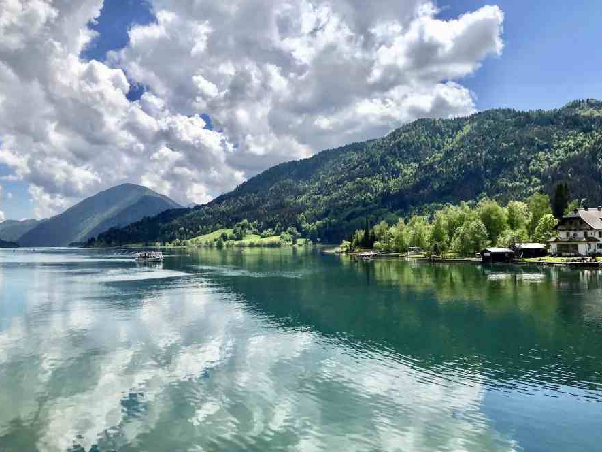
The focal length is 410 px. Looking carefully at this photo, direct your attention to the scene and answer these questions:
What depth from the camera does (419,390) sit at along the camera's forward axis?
3183cm

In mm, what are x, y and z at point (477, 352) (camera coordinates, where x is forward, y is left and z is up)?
(41190, -17729, -12776)

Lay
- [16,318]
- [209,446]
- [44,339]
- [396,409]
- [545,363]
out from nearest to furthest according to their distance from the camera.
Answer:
[209,446], [396,409], [545,363], [44,339], [16,318]

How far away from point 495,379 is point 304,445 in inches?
727

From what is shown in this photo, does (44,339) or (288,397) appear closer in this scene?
(288,397)

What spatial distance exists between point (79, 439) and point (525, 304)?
208 ft

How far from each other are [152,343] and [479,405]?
1405 inches

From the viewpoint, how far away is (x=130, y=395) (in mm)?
32278

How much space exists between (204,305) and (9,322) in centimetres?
2898

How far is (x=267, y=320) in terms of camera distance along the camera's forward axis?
61228mm

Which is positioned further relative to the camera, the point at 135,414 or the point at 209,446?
the point at 135,414

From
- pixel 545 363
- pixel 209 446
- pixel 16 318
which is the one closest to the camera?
pixel 209 446

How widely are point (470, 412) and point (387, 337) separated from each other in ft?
69.4

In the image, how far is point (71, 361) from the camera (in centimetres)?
4155

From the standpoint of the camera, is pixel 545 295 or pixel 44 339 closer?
pixel 44 339

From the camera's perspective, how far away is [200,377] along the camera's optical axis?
3622 cm

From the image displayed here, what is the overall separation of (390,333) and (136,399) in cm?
3055

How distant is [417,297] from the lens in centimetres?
7748

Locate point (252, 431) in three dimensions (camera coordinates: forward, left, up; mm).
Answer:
(25874, 3029, -12912)

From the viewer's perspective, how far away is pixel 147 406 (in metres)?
29.9

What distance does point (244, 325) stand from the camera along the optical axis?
57.7m

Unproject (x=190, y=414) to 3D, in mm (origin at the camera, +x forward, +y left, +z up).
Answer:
(28417, 7634, -13043)

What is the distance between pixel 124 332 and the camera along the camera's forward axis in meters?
54.4
